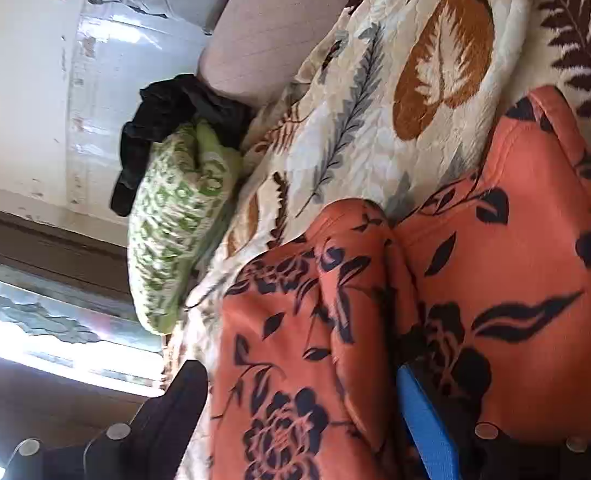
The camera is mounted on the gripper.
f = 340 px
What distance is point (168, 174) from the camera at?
about 58.8 centimetres
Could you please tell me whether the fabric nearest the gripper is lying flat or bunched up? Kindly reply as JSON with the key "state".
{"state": "bunched up"}
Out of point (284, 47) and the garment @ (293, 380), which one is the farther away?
point (284, 47)
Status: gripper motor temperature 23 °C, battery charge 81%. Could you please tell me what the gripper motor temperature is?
The gripper motor temperature is 23 °C.
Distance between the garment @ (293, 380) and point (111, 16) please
about 95.4 centimetres
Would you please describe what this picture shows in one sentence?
A gripper is positioned over orange-red fabric with a dark floral print, which lies on a leaf-patterned cover with a green and white cushion and a black cloth further back.
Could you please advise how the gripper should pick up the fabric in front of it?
Pinch a raised fold gently.
